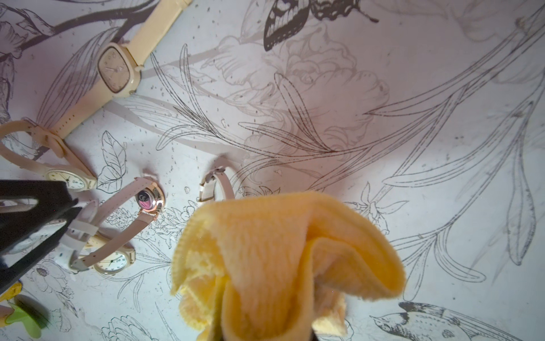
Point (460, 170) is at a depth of 12 cm.
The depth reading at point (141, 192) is 18 cm.
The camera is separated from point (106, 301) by 26 cm.
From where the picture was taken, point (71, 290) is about 28 cm away.
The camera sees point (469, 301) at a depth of 14 cm.
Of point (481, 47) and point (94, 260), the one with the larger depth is point (94, 260).
